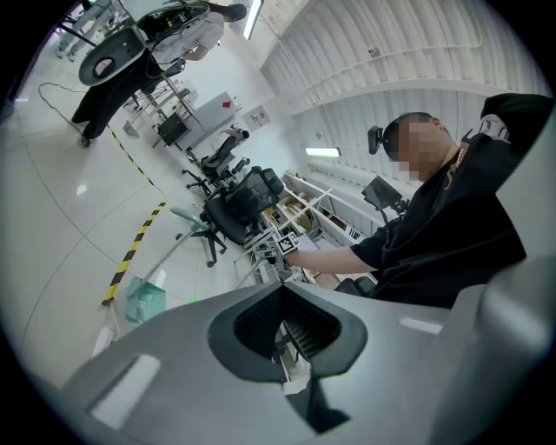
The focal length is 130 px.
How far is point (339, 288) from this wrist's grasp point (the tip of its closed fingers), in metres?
1.395

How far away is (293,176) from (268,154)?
0.932m

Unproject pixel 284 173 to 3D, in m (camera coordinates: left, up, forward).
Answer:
(-0.154, 1.465, 3.826)

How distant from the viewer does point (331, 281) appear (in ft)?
8.883

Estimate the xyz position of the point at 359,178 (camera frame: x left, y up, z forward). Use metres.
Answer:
(-1.866, 1.011, 2.714)

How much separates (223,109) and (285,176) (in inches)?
93.89

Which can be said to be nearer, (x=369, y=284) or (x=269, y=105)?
(x=369, y=284)

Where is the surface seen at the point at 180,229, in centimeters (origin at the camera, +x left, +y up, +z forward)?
(96.6, -8.0, 110.0)

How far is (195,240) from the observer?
123.3 cm

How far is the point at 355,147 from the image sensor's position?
2.214 m

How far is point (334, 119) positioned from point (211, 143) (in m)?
2.790

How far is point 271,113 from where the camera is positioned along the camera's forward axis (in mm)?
2789

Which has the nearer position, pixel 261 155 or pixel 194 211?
pixel 194 211

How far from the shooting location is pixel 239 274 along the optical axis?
1608mm

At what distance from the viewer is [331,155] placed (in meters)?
2.399

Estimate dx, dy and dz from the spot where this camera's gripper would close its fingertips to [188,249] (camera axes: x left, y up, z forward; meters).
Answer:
(0.851, -0.199, 0.946)

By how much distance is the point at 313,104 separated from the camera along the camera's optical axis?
2.097 meters

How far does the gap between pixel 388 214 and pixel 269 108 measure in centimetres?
362.1

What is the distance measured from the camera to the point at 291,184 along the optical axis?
385.3cm

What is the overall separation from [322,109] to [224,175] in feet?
7.962

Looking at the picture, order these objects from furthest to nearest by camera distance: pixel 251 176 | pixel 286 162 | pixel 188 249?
1. pixel 286 162
2. pixel 251 176
3. pixel 188 249

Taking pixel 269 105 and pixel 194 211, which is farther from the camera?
pixel 269 105

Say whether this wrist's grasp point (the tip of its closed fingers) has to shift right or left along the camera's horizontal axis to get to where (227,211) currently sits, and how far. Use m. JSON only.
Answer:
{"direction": "left", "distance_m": 0.557}

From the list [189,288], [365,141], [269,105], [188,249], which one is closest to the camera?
[189,288]

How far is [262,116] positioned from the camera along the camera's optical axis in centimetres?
276.7

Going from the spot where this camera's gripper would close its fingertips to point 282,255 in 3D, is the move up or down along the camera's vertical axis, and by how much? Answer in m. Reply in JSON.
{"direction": "down", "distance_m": 0.090}

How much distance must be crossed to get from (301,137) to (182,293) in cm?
425.0
